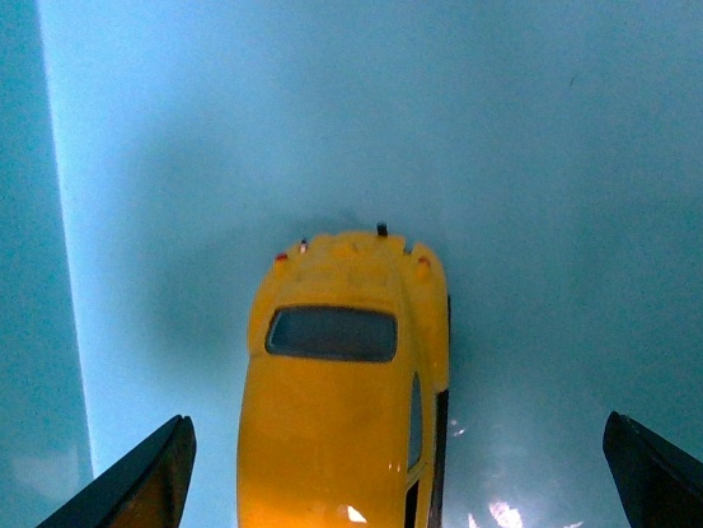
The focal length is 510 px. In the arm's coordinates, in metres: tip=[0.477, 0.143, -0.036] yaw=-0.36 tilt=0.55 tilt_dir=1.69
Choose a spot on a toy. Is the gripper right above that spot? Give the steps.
Toy: at (343, 421)
Going straight down, the gripper lands at: (389, 419)
Gap right in the image ≈ -0.006 m
Gap up in the image ≈ 0.002 m
Image right, in the arm's axes = (cos(yaw), sin(yaw)) = (cos(-0.36), sin(-0.36)) = (0.936, -0.352)
Image up, in the arm's axes = (-sin(yaw), cos(yaw)) = (0.352, 0.936)
Move = gap right × image right + gap up × image up = -0.006 × (0.936, -0.352) + 0.002 × (0.352, 0.936) = (-0.005, 0.004) m
New position = tip + move = (0.477, 0.143) + (-0.005, 0.004) = (0.472, 0.147) m
Length of the move = √((-0.005)² + 0.004²) = 0.006 m
Lined up (within 0.02 m)? 0.006 < 0.02, so yes
